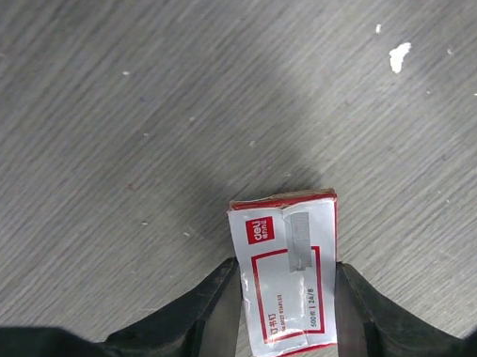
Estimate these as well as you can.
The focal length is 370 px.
<question>What's the left-right separation from the fingertips to the red label at (x=260, y=228)?</question>
<answer>0.9 cm to the left.</answer>
<question>Give me the fingertip distance to the box at (x=283, y=232).</question>
<answer>2.0 cm.</answer>
<question>Let me know the depth of the red label at (x=260, y=228).</question>
<answer>13.3 cm.</answer>
